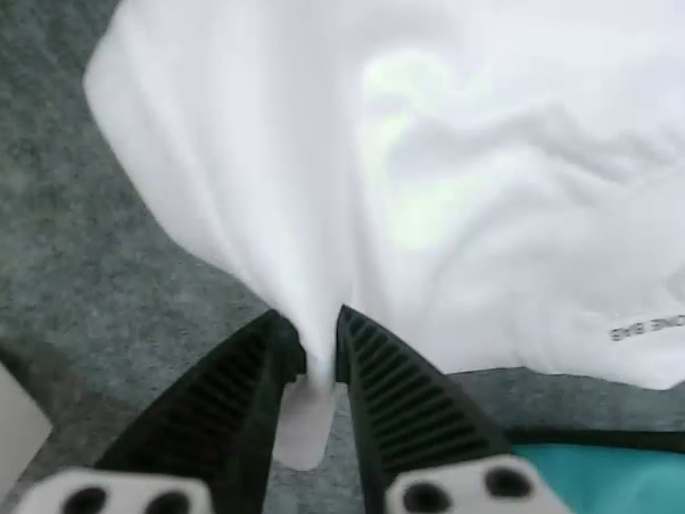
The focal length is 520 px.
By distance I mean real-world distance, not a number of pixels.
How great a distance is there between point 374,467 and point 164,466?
33 mm

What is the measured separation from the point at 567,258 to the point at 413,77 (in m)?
0.071

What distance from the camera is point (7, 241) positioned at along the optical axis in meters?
0.160

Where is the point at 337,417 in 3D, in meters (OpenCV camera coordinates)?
(-0.002, 0.062, 0.201)

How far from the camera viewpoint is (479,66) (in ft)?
0.442

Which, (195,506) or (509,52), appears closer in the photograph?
(195,506)

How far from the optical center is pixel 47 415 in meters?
0.191

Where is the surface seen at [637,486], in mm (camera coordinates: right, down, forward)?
(98, 76, 174)

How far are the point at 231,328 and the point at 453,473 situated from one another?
0.384ft

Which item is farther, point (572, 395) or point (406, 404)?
point (572, 395)

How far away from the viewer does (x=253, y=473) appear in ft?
0.310

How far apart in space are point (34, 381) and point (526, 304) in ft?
0.555

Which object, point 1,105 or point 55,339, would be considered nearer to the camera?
point 1,105

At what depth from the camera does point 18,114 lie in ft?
0.472

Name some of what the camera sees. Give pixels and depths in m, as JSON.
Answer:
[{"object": "white shirt", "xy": [437, 154], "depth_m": 0.143}]

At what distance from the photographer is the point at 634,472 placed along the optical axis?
173mm

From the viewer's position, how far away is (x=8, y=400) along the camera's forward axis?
0.161m

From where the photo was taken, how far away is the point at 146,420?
9.0cm
